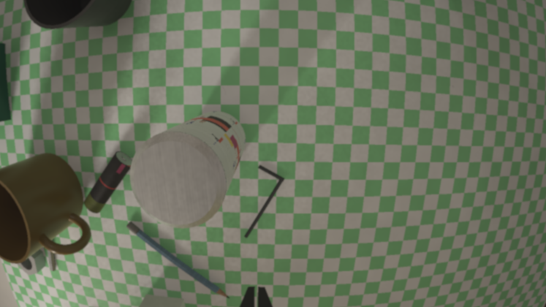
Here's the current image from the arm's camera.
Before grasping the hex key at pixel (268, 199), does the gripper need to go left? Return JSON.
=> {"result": false}
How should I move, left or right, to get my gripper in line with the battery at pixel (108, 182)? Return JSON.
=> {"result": "left"}
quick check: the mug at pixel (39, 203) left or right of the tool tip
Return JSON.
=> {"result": "left"}
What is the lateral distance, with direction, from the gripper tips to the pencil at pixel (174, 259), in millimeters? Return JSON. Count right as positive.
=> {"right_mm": -87}
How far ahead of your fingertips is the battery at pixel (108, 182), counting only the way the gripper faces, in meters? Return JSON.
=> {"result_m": 0.173}
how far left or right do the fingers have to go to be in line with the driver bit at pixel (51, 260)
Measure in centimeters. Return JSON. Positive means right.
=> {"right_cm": -26.0}
